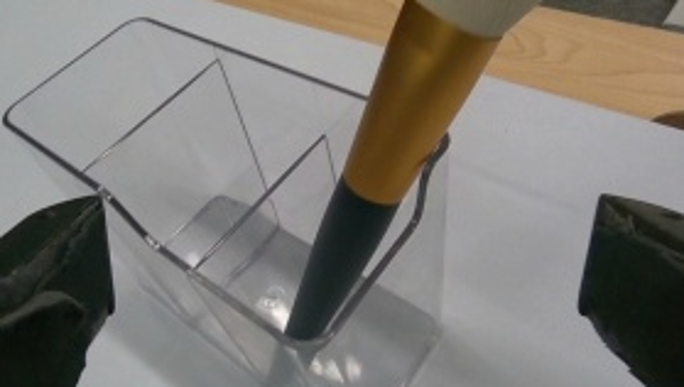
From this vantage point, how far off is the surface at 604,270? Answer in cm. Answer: 9.0 cm.
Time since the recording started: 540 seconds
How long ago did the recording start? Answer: The recording started 540 seconds ago.
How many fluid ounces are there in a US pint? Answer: There are 16 US fluid ounces in a US pint.
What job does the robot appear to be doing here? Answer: Putting a brush in, or taking it from, a holder
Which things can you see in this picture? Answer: I can see a brush, a clear divided container, two dark gripper fingers, a white surface and a wood-like surface behind it.
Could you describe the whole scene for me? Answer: A clear plastic container with dividers stands on a white surface, and a brush with a dark handle and a gold-coloured section leans in it. Two dark gripper fingers show at the left and right edges. A strip of light wood-like surface is visible in the background.
